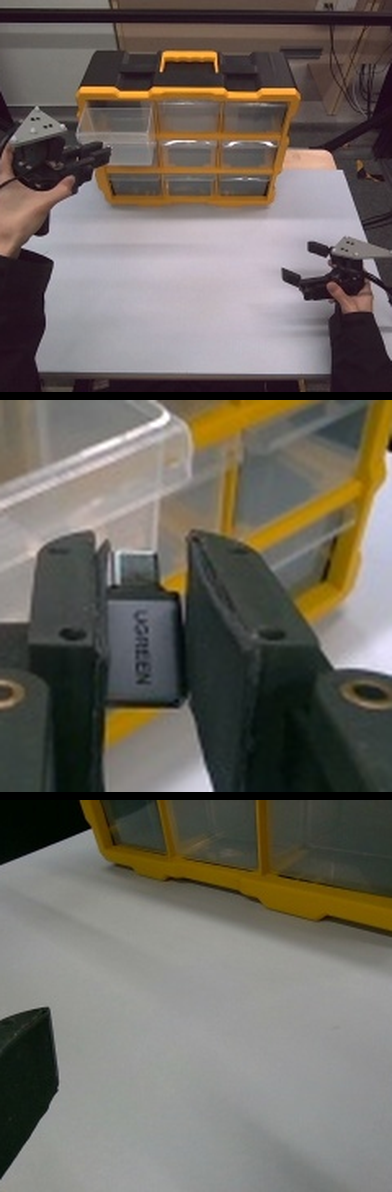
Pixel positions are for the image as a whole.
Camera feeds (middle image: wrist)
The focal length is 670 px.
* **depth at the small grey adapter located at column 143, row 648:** 4.0 inches.
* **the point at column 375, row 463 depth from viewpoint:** 17.9 inches.
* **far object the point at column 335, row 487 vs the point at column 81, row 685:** The point at column 335, row 487.
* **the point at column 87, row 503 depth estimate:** 6.2 inches.
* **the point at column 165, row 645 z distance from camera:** 4.0 inches.
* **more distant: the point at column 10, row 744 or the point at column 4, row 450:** The point at column 4, row 450.
